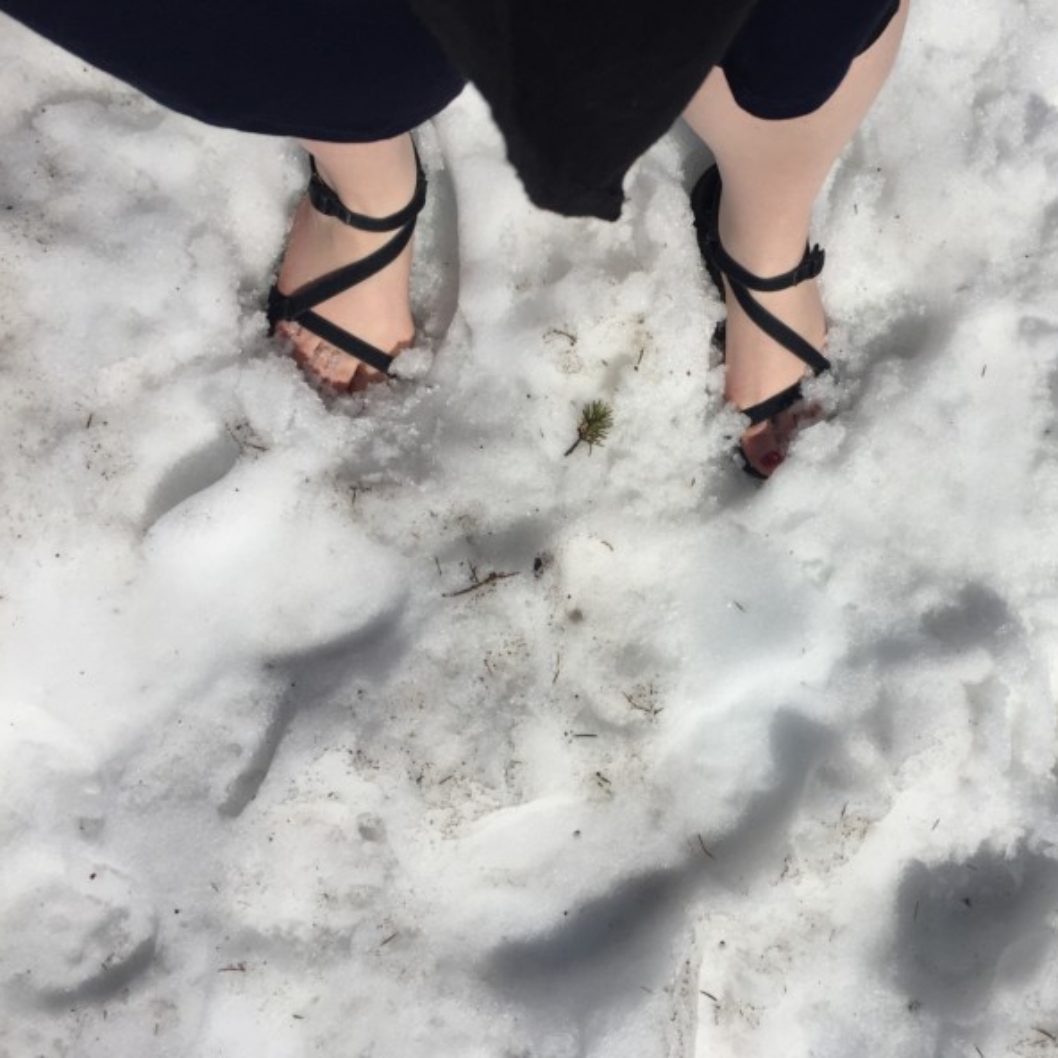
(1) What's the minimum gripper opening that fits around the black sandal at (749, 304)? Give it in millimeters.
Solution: 75 millimetres.
